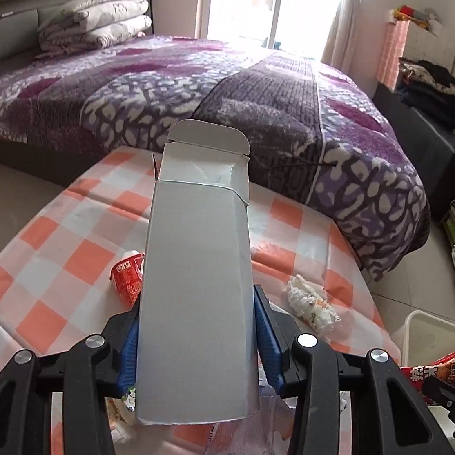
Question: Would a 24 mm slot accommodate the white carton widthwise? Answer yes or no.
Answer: No.

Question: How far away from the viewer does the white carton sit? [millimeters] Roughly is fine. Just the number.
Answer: 83

